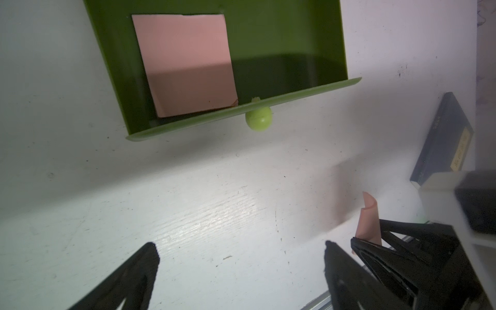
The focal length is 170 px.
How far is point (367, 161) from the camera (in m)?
0.271
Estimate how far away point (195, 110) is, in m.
0.166
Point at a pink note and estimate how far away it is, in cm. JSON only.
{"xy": [183, 43], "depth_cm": 15.8}
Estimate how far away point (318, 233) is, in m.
0.244
